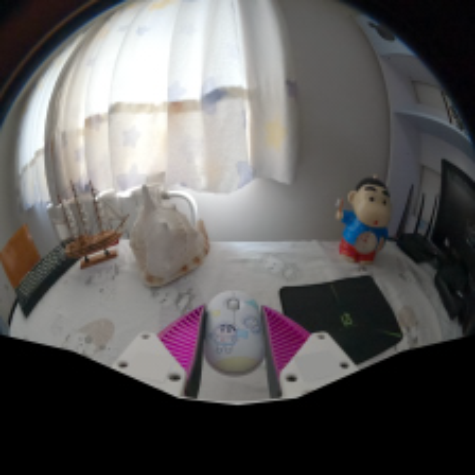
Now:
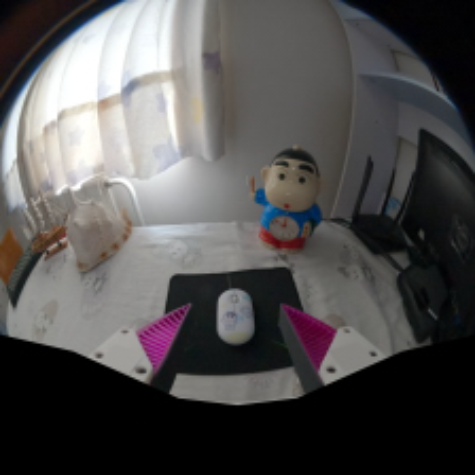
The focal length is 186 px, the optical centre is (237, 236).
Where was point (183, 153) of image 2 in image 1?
[254, 174]
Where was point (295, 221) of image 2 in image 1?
[375, 236]
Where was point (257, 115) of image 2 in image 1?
[321, 145]
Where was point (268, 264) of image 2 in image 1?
[355, 273]
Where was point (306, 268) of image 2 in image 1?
[380, 275]
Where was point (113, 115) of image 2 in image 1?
[187, 121]
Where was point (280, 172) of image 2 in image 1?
[370, 196]
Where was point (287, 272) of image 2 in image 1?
[370, 279]
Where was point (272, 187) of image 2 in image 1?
[362, 208]
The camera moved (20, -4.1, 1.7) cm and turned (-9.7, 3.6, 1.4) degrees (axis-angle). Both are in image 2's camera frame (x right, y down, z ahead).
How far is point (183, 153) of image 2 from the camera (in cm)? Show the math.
Match in image 1: (254, 174)
Lens distortion: too large to triangulate
Estimated depth ≈ 57.4 cm
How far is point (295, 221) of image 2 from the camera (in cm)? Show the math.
Match in image 1: (375, 236)
Lens distortion: too large to triangulate
Estimated depth ≈ 36.6 cm
